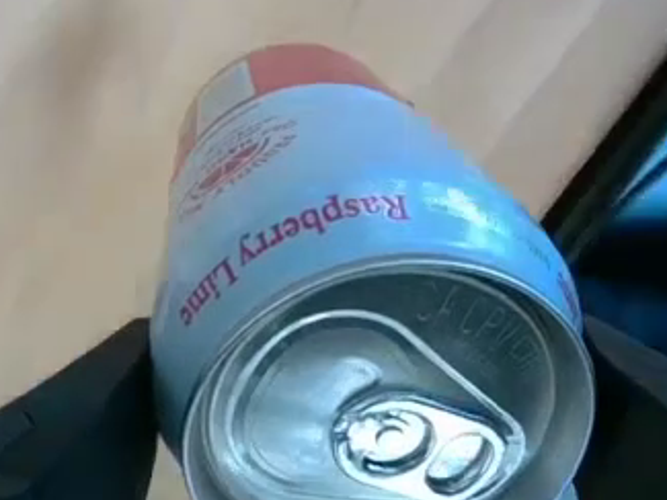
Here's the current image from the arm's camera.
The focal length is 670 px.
From the surface at (382, 253), how far is the surface at (165, 201) in centimeters?
Answer:
21.8
distance from camera to the surface at (35, 310) in centimeters?
Answer:
26.8
Checking: how far is the surface at (565, 195) from my camera right now in centimeters?
Answer:
34.8
From this vantage point, how far off is the surface at (563, 48) in centimeters?
Answer:
32.9
5.9 centimeters: is the surface at (115, 480) farther than that from the camera?
Answer:
yes
How far apart are the surface at (115, 480) and the surface at (563, 48) in real space, point to point in centimeters?
Answer:
31.2
What's the distance to the surface at (148, 210) from the camera position in centimeters?
Answer:
27.5
Can you tell how far the surface at (165, 201) is from the camera in centimeters?
Answer:
27.7
